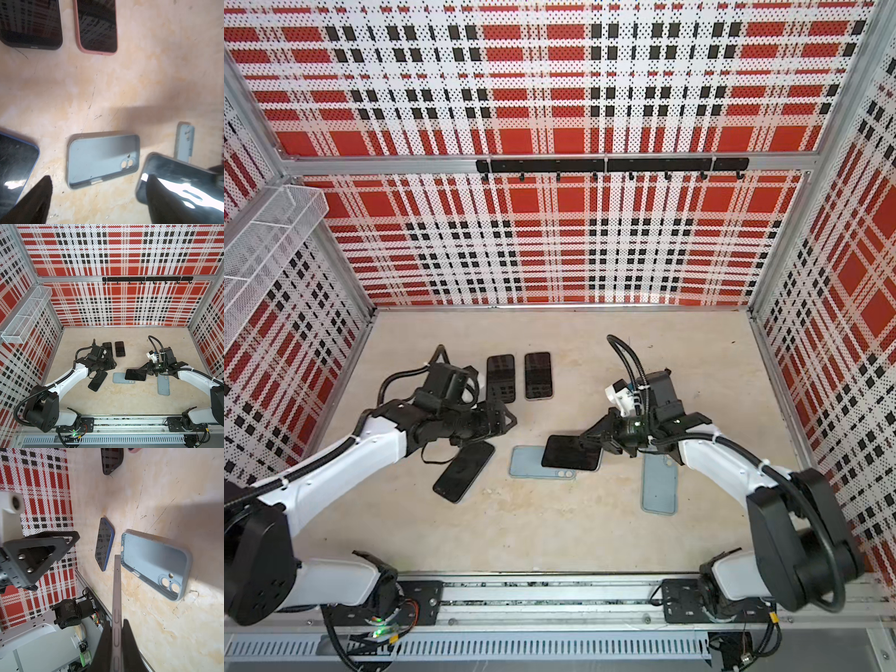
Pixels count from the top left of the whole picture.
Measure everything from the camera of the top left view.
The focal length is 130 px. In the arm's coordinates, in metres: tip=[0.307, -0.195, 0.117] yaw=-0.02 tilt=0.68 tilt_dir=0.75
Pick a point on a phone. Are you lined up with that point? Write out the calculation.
Phone: at (188, 180)
Going straight down, the gripper lands at: (60, 146)
Error right in the image ≈ 0.142 m
Error up in the image ≈ -0.038 m
Image right, in the arm's axes = (cos(yaw), sin(yaw)) = (cos(-0.02), sin(-0.02)) = (1.000, -0.020)
Image up, in the arm's axes = (-sin(yaw), cos(yaw)) = (0.020, 1.000)
Move = error right × image right + error up × image up = 0.142 × (1.000, -0.020) + (-0.038) × (0.020, 1.000) = (0.141, -0.041) m
Goal = tip + move = (0.307, -0.195) + (0.141, -0.041) = (0.448, -0.236) m
Distance to move = √(0.141² + (-0.041)²) = 0.147 m
Lined up (within 0.02 m)? 0.147 ≥ 0.02, so no
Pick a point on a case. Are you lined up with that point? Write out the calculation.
Case: at (101, 158)
Going straight down, the gripper lands at: (60, 146)
Error right in the image ≈ 0.072 m
Error up in the image ≈ -0.031 m
Image right, in the arm's axes = (cos(yaw), sin(yaw)) = (cos(-0.02), sin(-0.02)) = (1.000, -0.020)
Image up, in the arm's axes = (-sin(yaw), cos(yaw)) = (0.020, 1.000)
Move = error right × image right + error up × image up = 0.072 × (1.000, -0.020) + (-0.031) × (0.020, 1.000) = (0.071, -0.032) m
Goal = tip + move = (0.307, -0.195) + (0.071, -0.032) = (0.378, -0.227) m
Distance to move = √(0.071² + (-0.032)²) = 0.078 m
Lined up (within 0.02 m)? 0.078 ≥ 0.02, so no
